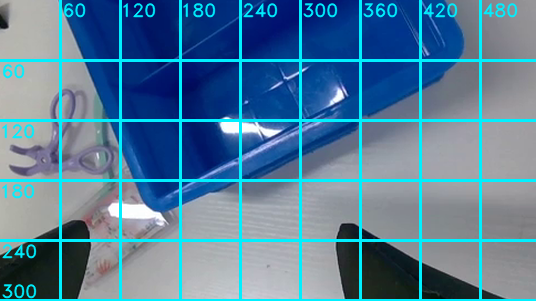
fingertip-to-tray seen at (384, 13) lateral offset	Right: 109mm.
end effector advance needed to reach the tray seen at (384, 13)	187mm.
